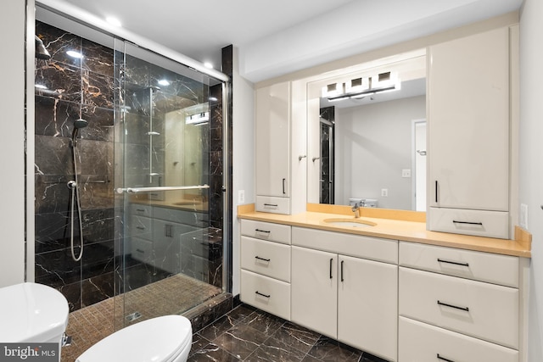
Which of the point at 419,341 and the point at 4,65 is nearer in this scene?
the point at 4,65

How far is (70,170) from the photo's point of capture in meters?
2.22

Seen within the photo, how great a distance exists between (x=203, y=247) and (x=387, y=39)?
224 cm

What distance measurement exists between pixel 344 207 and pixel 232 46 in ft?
6.21

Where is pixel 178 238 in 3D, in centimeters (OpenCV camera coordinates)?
(-79, 49, 216)

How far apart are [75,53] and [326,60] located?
2190mm

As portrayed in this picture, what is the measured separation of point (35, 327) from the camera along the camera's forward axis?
76 cm

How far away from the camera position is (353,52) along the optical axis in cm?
199

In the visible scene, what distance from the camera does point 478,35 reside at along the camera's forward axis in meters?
1.57

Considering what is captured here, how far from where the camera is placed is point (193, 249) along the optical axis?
2.27 metres

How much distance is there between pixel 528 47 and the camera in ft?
4.26

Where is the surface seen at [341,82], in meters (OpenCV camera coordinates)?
(0.67, -0.94, 2.42)

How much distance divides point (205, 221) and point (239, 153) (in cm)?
72

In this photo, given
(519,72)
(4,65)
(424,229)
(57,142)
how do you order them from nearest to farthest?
(4,65), (519,72), (424,229), (57,142)

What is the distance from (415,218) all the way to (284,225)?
1.09 meters

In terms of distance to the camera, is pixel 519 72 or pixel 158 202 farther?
pixel 158 202

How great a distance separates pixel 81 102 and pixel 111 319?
1.91 metres

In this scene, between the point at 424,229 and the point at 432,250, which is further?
the point at 424,229

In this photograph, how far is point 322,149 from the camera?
104 inches

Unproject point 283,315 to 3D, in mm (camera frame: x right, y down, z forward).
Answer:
(104, 1140, 2141)

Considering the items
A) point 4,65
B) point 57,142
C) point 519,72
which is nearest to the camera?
point 4,65

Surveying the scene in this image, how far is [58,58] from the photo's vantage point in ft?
6.93

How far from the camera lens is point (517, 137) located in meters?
1.48
